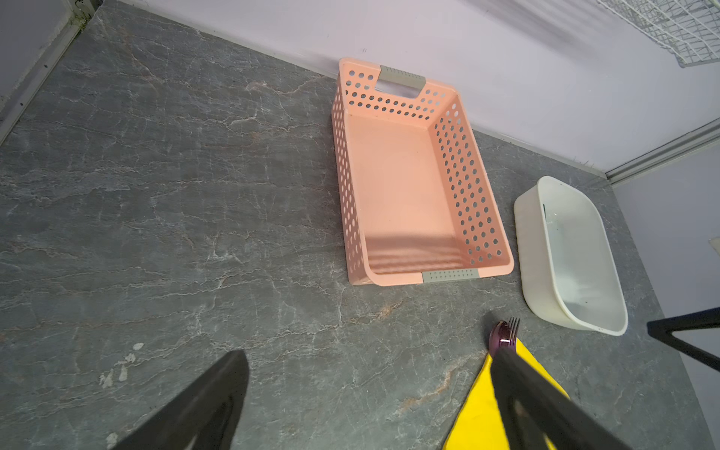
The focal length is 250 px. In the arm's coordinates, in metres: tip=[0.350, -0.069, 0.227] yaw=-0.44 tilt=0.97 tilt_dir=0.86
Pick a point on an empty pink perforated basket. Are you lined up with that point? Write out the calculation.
Empty pink perforated basket: pixel (460, 175)
Where the gripper would land if it went straight down: (289, 360)
Error right in the image ≈ 0.233 m
Error up in the image ≈ 0.245 m
Image right, in the arm's axes = (cos(yaw), sin(yaw)) = (cos(-0.44), sin(-0.44)) = (0.905, -0.426)
Image up, in the arm's axes = (-sin(yaw), cos(yaw)) = (0.426, 0.905)
Move = error right · image right + error up · image up = 0.233 · (0.905, -0.426) + 0.245 · (0.426, 0.905) = (0.315, 0.122) m
Target = tip + move = (0.350, -0.069) + (0.315, 0.122) = (0.665, 0.053) m
Distance to move = √(0.315² + 0.122²) = 0.338 m
Lined up (within 0.02 m)? 0.338 ≥ 0.02, so no
